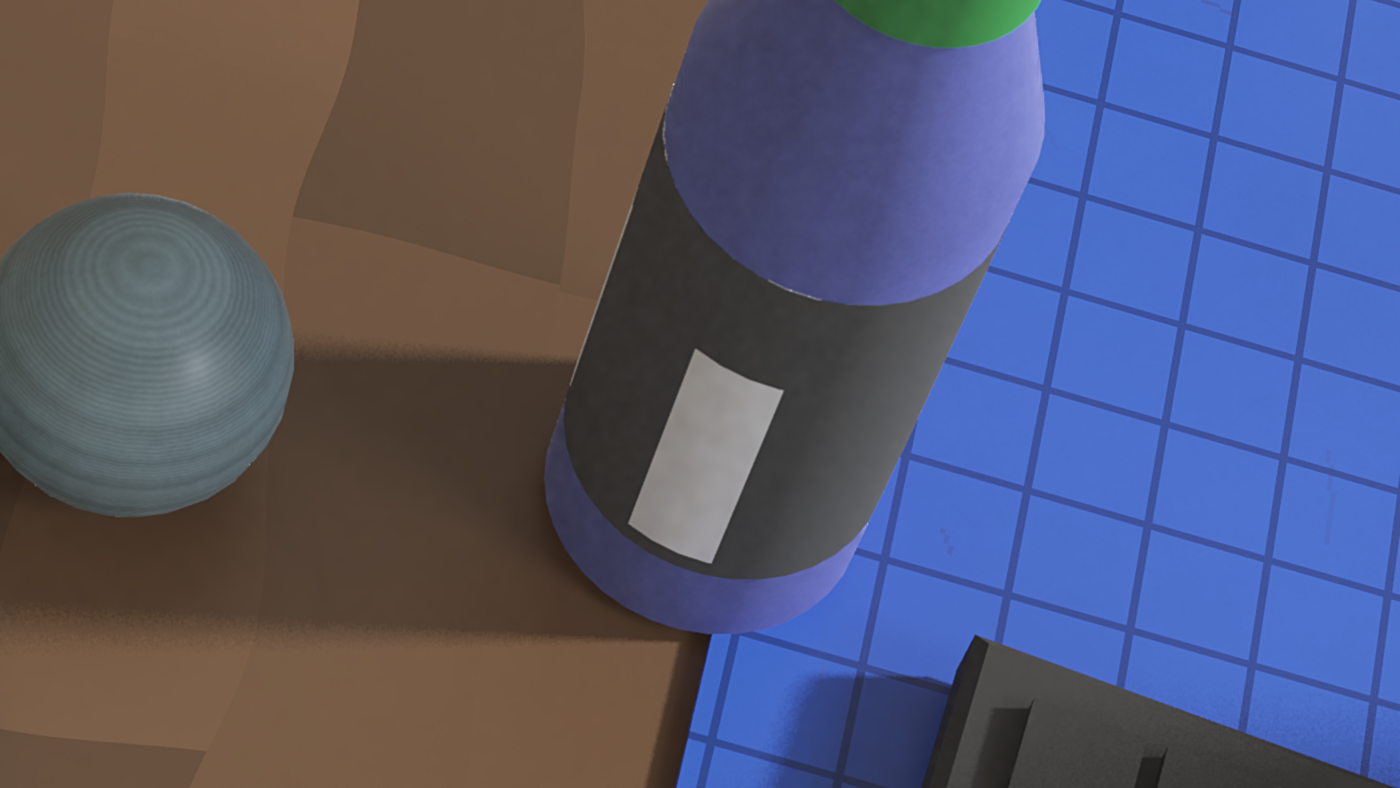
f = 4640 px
[request] Depth to the ball at pixel (138, 355), please. In m, please. Format: JSON
[reply] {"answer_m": 0.593}
[request] Please estimate how far the ball at pixel (138, 355) lies from the surface at (118, 490). In m, please. Format: JSON
[reply] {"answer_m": 0.020}
[request] Distance of the surface at (272, 394) from the lens (m)? Format: JSON
[reply] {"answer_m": 0.607}
